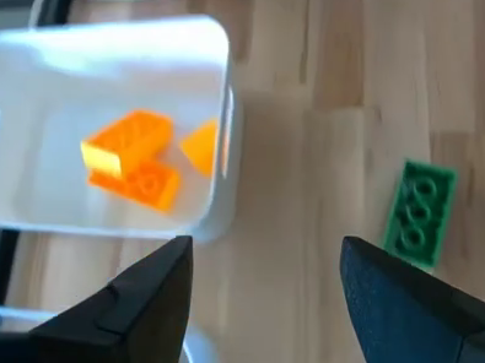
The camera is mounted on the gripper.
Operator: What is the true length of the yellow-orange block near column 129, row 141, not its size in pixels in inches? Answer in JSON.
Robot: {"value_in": 2.8}
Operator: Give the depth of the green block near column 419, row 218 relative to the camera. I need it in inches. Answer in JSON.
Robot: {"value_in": 9.8}
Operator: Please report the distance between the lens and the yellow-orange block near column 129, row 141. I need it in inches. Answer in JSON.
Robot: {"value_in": 11.0}
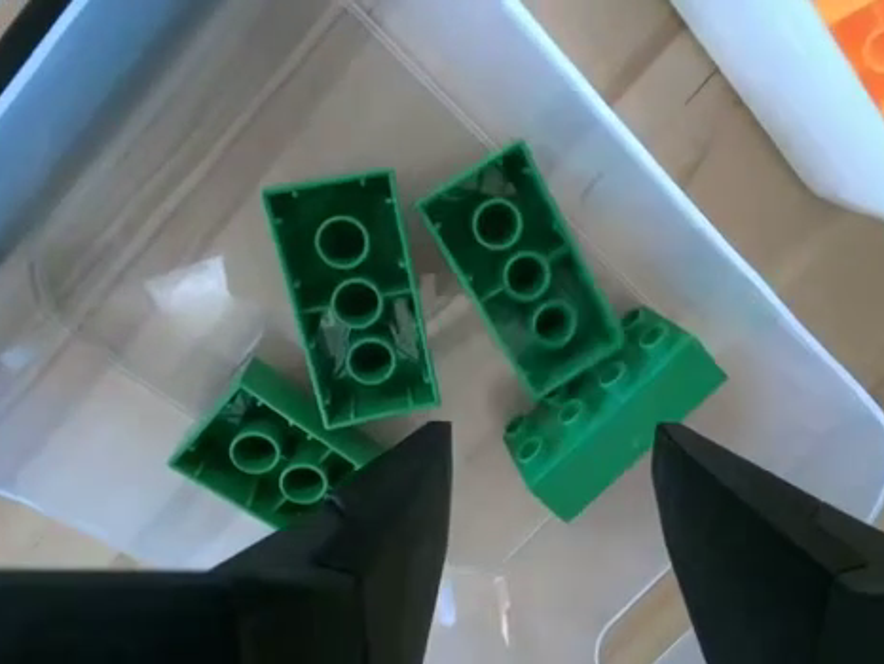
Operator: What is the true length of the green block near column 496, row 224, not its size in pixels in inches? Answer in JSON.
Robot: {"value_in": 2.4}
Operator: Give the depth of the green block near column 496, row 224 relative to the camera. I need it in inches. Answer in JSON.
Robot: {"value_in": 6.3}
